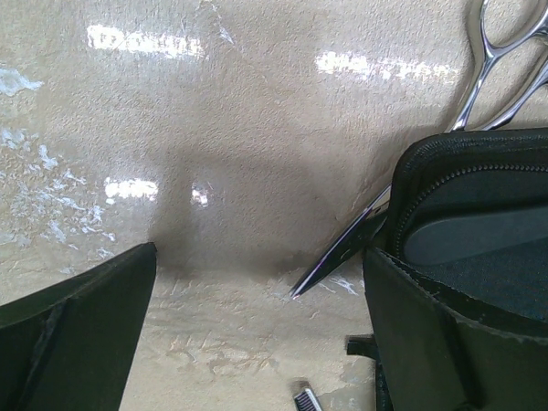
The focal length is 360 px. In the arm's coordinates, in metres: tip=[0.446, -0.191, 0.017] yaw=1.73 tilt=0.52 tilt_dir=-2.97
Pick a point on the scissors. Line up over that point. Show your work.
Scissors: pixel (541, 26)
Where the gripper would land: (258, 250)
Offset right in the image ≈ 0.097 m
Offset up in the image ≈ 0.088 m
Image right, in the arm's axes = (cos(yaw), sin(yaw)) = (cos(1.73), sin(1.73)) = (-0.159, 0.987)
Image up, in the arm's axes = (-sin(yaw), cos(yaw)) = (-0.987, -0.159)
Move = offset right × image right + offset up × image up = 0.097 × (-0.159, 0.987) + 0.088 × (-0.987, -0.159) = (-0.102, 0.082) m
Goal = tip + move = (0.446, -0.191) + (-0.102, 0.082) = (0.344, -0.109) m
Distance to move = √((-0.102)² + 0.082²) = 0.131 m
Lined up before the move (within 0.02 m)? 0.131 ≥ 0.02, so no
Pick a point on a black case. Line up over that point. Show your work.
Black case: pixel (464, 278)
Where the gripper would land: (258, 250)
Offset right in the image ≈ 0.082 m
Offset up in the image ≈ -0.005 m
Image right, in the arm's axes = (cos(yaw), sin(yaw)) = (cos(1.73), sin(1.73)) = (-0.159, 0.987)
Image up, in the arm's axes = (-sin(yaw), cos(yaw)) = (-0.987, -0.159)
Move = offset right × image right + offset up × image up = 0.082 × (-0.159, 0.987) + (-0.005) × (-0.987, -0.159) = (-0.008, 0.082) m
Goal = tip + move = (0.446, -0.191) + (-0.008, 0.082) = (0.438, -0.109) m
Distance to move = √((-0.008)² + 0.082²) = 0.082 m
Lined up before the move (within 0.02 m)? 0.082 ≥ 0.02, so no
